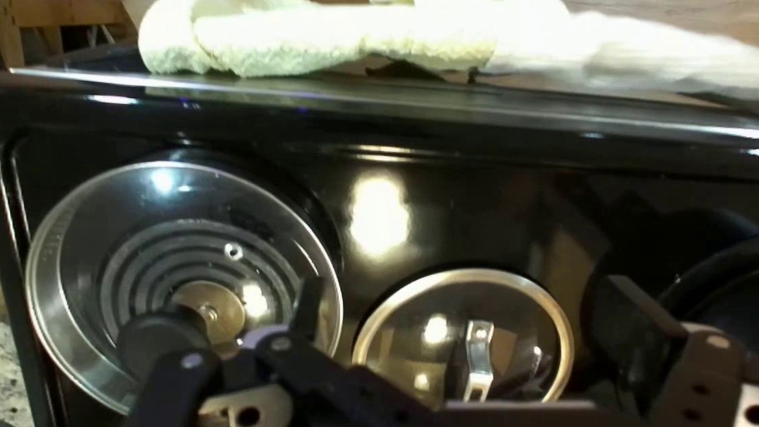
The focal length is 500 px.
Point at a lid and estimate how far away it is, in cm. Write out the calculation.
Location: (466, 338)
Opposite edges: (356, 340), (570, 332)
Apparent span = sqrt((570 - 356)^2 + (340 - 332)^2) = 214 px
True span ≈ 16.6 cm
Distance = focal length * true span / apparent span = 500 * 16.6 / 214 = 38.8 cm
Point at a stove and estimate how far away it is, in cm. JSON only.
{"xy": [466, 196], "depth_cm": 35.0}
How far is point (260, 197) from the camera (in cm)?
32.1
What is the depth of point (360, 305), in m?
0.38
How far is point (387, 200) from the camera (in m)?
0.35
